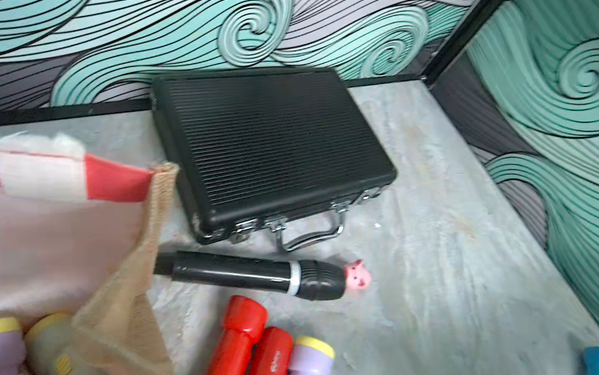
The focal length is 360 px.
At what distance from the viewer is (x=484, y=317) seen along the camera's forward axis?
53.6 cm

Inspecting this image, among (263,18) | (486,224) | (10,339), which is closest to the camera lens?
(10,339)

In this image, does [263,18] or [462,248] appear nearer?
[263,18]

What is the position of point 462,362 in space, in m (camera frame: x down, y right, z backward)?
(0.216, 0.210, -0.481)

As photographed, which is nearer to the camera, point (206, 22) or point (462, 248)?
point (206, 22)

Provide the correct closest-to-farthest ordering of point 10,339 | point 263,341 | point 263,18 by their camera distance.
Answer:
point 10,339, point 263,341, point 263,18

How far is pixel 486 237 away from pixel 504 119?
0.843 feet

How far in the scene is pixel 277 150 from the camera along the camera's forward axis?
1.485 ft

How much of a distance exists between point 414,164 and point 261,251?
0.341 meters

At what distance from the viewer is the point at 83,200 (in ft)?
0.589

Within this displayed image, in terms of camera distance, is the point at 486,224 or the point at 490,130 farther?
the point at 490,130

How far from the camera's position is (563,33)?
0.657 metres

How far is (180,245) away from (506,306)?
0.488 meters

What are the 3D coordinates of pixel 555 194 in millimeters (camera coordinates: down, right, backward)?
(15, 473, -713)

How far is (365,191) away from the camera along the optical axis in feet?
1.654

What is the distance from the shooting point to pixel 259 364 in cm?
35.0

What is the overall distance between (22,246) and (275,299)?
272mm

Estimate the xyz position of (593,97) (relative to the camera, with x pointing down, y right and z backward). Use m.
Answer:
(-0.138, 0.482, -0.642)

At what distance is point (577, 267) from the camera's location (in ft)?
2.319

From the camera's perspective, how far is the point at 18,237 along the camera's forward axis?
0.196 meters

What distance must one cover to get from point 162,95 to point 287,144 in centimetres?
16.4

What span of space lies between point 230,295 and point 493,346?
37.6 cm

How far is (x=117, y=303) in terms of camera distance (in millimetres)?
170
